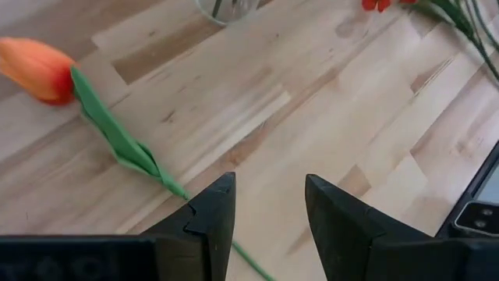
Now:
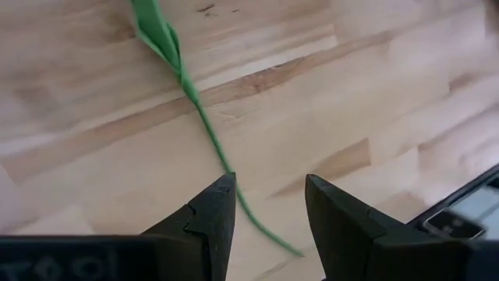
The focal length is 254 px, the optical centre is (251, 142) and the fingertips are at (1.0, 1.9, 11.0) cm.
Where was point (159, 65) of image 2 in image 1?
[141, 177]
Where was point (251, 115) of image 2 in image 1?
[238, 187]
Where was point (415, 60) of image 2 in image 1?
[368, 81]
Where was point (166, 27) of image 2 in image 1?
[137, 146]
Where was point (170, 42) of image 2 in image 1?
[144, 156]
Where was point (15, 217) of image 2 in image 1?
out of view
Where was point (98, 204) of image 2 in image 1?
out of view
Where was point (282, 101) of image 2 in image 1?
[262, 164]
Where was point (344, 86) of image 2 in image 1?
[313, 128]
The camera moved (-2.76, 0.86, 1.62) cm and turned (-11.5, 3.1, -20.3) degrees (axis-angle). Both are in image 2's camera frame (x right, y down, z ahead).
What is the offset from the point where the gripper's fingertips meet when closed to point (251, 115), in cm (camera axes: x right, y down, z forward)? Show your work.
Match in image 1: (238, 187)
Lens distortion: small
Without the rotation = (238, 187) rotated by (11.5, -3.1, 20.3) degrees = (219, 127)
Shift in x = 219 - 251 = -32 px
Pixels from centre = 219 - 251 = -32 px
Depth = (focal length * move right - pixels from centre * move ahead) / shift = (254 * (-2.76) - (-32) * 1.62) / (-32) = (-701.04 - (-51.84)) / (-32) = -649.2 / (-32) = 20.3 cm
Right of the camera = (x - centre x) * depth / focal length = (251 - 251) * 20.3 / 254 = 0.0 cm
Down from the camera = (y - centre y) * depth / focal length = (115 - 142) * 20.3 / 254 = -2.2 cm
Offset = (right, down, depth) - fingertips = (0.0, -2.2, 20.3) - (1.0, 1.9, 11.0) = (-1.0, -4.1, 9.3) cm
Would the fingertips close on that exact spot? no
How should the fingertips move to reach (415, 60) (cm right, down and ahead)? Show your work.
Match in image 1: (368, 81)
Lens distortion: small
Without the rotation = (368, 81) rotated by (11.5, -3.1, 20.3) degrees = (381, 72)
Shift in x = 381 - 415 = -34 px
Pixels from centre = 381 - 251 = 130 px
Depth = (focal length * move right - pixels from centre * move ahead) / shift = (254 * (-2.76) - 130 * 1.62) / (-34) = (-701.04 - 210.6) / (-34) = -911.64 / (-34) = 26.8 cm
Right of the camera ~ 17.6 cm
Down from the camera ~ -8.8 cm
Offset = (right, down, depth) - fingertips = (17.6, -8.8, 26.8) - (1.0, 1.9, 11.0) = (16.6, -10.7, 15.8) cm
Would the fingertips close on that exact spot? no
